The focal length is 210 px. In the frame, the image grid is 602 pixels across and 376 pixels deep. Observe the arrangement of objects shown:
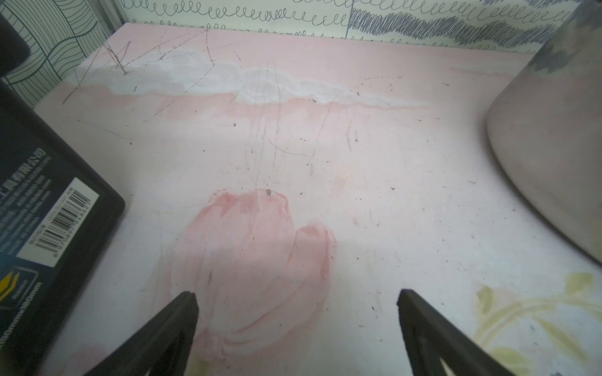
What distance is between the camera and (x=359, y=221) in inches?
6.44

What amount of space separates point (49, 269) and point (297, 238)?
5.31 inches

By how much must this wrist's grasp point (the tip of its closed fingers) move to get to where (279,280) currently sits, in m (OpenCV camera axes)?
(-0.012, 0.010, 0.044)

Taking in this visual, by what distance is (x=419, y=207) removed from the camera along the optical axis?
17.3 cm

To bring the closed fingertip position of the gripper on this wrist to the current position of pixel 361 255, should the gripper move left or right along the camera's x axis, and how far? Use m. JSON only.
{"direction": "right", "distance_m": 0.046}

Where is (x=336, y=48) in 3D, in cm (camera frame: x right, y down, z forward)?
(5.9, -19.0, 31.7)

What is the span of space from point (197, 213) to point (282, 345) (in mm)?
103

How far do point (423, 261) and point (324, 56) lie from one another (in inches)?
10.72

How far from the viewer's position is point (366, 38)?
1.216 ft

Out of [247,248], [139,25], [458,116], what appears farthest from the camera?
[139,25]

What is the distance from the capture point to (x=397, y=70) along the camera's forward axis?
0.291 m

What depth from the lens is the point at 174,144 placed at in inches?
7.81

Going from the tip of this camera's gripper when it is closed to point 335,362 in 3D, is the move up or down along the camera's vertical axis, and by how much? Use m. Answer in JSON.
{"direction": "down", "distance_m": 0.044}

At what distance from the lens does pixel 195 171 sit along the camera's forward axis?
0.598 ft

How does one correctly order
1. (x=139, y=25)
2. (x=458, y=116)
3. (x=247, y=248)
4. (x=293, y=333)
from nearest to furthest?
(x=293, y=333) → (x=247, y=248) → (x=458, y=116) → (x=139, y=25)

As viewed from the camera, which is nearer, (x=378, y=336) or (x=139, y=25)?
(x=378, y=336)

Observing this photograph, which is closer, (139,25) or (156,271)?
(156,271)

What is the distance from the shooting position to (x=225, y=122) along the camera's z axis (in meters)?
0.217

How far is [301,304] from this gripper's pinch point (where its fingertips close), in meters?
0.043

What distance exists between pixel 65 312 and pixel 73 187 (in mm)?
66

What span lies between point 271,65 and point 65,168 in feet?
0.782

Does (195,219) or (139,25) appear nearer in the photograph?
(195,219)

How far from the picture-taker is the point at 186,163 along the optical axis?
0.187 metres

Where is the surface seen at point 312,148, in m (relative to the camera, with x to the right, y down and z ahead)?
(0.014, -0.031, 0.202)

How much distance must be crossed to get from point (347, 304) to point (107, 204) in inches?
6.60

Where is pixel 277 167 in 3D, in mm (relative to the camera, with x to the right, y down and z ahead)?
(-18, -13, 188)

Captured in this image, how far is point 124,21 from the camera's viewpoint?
0.356m
